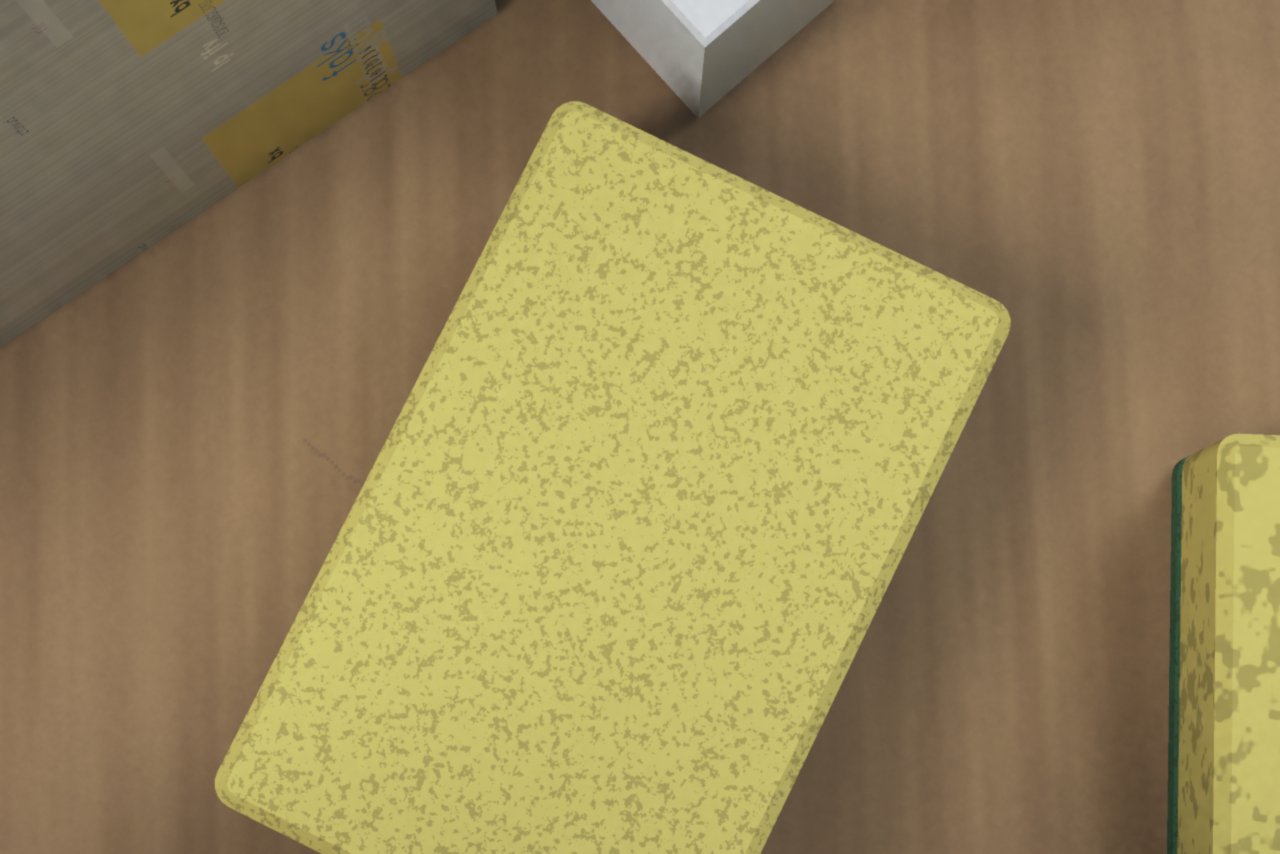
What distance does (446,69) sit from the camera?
365mm

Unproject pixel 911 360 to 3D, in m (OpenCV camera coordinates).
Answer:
(0.038, -0.009, 0.319)

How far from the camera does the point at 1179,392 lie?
0.358m

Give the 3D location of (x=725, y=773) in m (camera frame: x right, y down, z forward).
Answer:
(0.012, 0.047, 0.311)

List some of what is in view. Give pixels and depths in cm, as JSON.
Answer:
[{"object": "sponge", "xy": [618, 523], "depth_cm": 31.6}]

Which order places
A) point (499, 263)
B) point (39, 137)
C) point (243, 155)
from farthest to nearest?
point (243, 155) > point (499, 263) > point (39, 137)

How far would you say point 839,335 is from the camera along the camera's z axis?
0.319m

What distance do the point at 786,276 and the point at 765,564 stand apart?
0.040 m

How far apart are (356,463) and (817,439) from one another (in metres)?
0.079

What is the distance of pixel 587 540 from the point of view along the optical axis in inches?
12.42

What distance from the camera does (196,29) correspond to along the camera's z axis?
0.965ft

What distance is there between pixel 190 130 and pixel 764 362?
0.087 meters

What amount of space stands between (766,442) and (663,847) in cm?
5.7

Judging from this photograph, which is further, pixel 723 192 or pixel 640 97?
pixel 640 97

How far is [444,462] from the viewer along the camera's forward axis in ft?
1.040

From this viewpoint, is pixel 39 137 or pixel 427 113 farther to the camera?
pixel 427 113

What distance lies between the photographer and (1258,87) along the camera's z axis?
0.364 metres

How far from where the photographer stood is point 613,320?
0.319m
